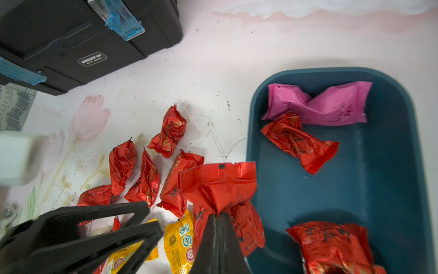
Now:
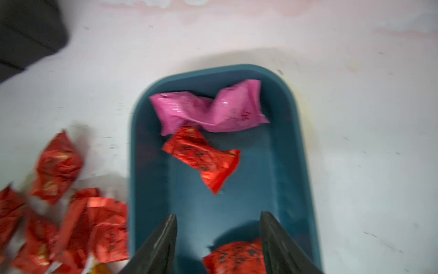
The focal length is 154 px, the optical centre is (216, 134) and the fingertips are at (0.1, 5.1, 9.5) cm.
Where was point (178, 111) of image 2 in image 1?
[292, 99]
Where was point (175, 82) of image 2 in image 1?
[291, 76]
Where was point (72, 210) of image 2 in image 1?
[178, 165]
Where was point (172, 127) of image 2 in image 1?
[275, 113]
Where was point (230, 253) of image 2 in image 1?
[318, 228]
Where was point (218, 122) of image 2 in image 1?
[328, 112]
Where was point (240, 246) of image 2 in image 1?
[328, 224]
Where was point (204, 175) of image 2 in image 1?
[302, 157]
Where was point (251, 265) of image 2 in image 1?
[342, 241]
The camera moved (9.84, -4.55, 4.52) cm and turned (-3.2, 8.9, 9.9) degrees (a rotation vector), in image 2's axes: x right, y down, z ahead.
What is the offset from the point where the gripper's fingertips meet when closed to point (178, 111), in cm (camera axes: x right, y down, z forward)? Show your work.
Match in image 1: (292, 99)
Lens distortion: small
With the camera's turn undone = (292, 99) rotated by (3.2, -8.9, -9.9) degrees = (258, 82)
Disparity in x = 258 - 178 = 80 px
Pixels from centre = 258 - 216 = 42 px
Depth = (focal length * move right - pixels from centre * move ahead) / disparity = (154 * 9.84 - 42 * 4.52) / 80 = (1515.36 - 189.84) / 80 = 1325.52 / 80 = 16.6 cm
Right of the camera: about -4.1 cm
Down from the camera: about -2.3 cm
From the fingertips = (right, down, depth) - fingertips = (-4.1, -2.3, 16.6) - (0.1, 5.1, 9.5) = (-4.2, -7.4, 7.1) cm
Between the fingers? no
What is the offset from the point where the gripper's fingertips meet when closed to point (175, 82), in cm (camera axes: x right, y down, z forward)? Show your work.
Match in image 1: (291, 76)
Lens distortion: small
With the camera's turn undone = (291, 76) rotated by (3.2, -8.9, -9.9) degrees = (254, 60)
Disparity in x = 254 - 175 = 79 px
Pixels from centre = 254 - 216 = 38 px
Depth = (focal length * move right - pixels from centre * move ahead) / disparity = (154 * 9.84 - 38 * 4.52) / 79 = (1515.36 - 171.76) / 79 = 1343.6 / 79 = 17.0 cm
Right of the camera: about -4.6 cm
Down from the camera: about -5.4 cm
From the fingertips = (right, down, depth) - fingertips = (-4.6, -5.4, 17.0) - (0.1, 5.1, 9.5) = (-4.7, -10.5, 7.5) cm
Between the fingers? no
